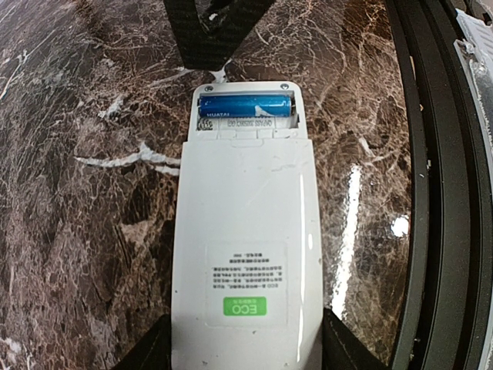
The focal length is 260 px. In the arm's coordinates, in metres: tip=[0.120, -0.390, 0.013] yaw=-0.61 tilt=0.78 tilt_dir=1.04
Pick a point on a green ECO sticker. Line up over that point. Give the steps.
Green ECO sticker: at (239, 306)
Spot straight below the gripper: (246, 326)
Offset right in the picture ~ -0.002 m
Offset up in the picture ~ 0.010 m
Picture right, in the arm's axes = (cos(yaw), sin(yaw)) = (cos(-0.61), sin(-0.61)) = (0.820, -0.573)
Picture up, in the arm's axes = (-sin(yaw), cos(yaw)) = (0.573, 0.820)
Move = offset right * picture right + offset up * picture up = -0.002 * (0.820, -0.573) + 0.010 * (0.573, 0.820) = (0.004, 0.009) m
New position = tip + move = (0.120, -0.390) + (0.004, 0.009) = (0.124, -0.381) m
Length of the move = sqrt(0.004**2 + 0.009**2) = 0.010 m
Lined up before the move (within 0.02 m)? 0.010 < 0.02, so yes
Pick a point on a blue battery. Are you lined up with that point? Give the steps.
Blue battery: at (212, 105)
Spot straight below the gripper: (246, 326)
Offset right in the picture ~ -0.013 m
Offset up in the picture ~ 0.094 m
Picture right, in the arm's axes = (cos(yaw), sin(yaw)) = (cos(-0.61), sin(-0.61)) = (0.820, -0.573)
Picture up, in the arm's axes = (-sin(yaw), cos(yaw)) = (0.573, 0.820)
Move = offset right * picture right + offset up * picture up = -0.013 * (0.820, -0.573) + 0.094 * (0.573, 0.820) = (0.043, 0.085) m
New position = tip + move = (0.120, -0.390) + (0.043, 0.085) = (0.163, -0.305) m
Length of the move = sqrt(0.043**2 + 0.085**2) = 0.095 m
Lined up (within 0.02 m)? 0.095 >= 0.02, so no
